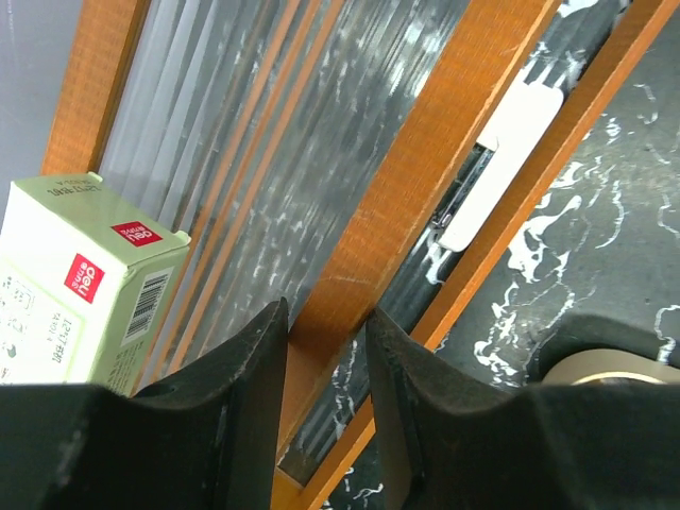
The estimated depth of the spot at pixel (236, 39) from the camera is 5.4 in.
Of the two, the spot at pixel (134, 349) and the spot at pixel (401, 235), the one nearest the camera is the spot at pixel (401, 235).
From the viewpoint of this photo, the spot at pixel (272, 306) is 5.4 in away.
